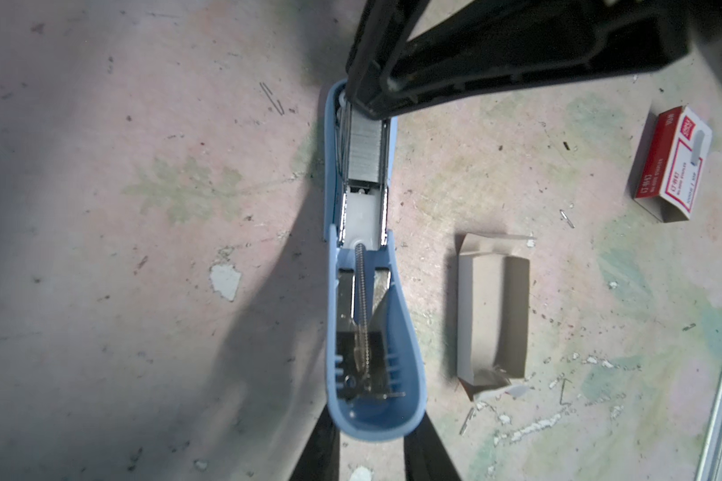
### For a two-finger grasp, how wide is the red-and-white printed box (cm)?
3.1

